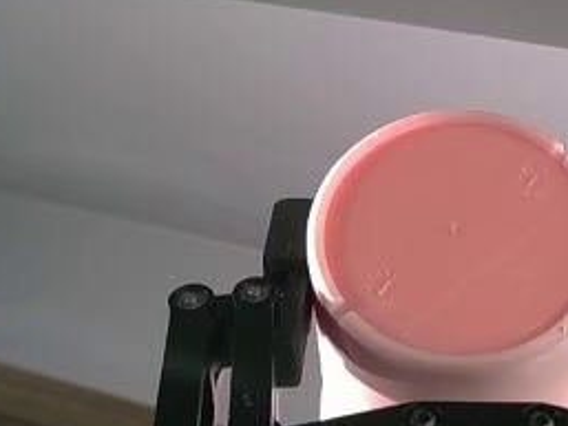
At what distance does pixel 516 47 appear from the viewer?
0.675 m

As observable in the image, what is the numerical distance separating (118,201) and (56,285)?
13.8cm

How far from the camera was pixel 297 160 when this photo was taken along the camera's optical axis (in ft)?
3.141

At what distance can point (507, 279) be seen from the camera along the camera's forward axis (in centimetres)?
14.3

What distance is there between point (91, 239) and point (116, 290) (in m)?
0.089

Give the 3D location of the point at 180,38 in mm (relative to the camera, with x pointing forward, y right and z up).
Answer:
(836, -98, 167)

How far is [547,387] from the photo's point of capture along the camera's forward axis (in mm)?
141

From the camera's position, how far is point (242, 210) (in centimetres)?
112.0

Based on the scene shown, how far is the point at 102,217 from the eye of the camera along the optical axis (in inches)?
50.10

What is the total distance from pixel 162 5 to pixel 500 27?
1.023ft

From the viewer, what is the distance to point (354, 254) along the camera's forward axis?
0.493 feet

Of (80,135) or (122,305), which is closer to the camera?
(80,135)

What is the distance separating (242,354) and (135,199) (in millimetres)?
1083

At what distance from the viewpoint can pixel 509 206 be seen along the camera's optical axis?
152mm

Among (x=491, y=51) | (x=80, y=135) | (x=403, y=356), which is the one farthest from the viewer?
(x=80, y=135)

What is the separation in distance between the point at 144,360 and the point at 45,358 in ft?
0.442

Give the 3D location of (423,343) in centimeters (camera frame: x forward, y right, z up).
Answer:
(13.9, 2.2, -2.0)

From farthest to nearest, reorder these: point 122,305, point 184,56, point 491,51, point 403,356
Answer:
point 122,305 → point 184,56 → point 491,51 → point 403,356

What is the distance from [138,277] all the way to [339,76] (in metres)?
0.529

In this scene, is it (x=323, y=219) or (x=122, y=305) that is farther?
(x=122, y=305)

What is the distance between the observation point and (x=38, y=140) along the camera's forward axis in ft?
3.748

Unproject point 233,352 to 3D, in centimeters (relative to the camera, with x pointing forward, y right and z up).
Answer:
(14.1, -0.8, -2.1)

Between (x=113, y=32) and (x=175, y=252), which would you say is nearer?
(x=113, y=32)
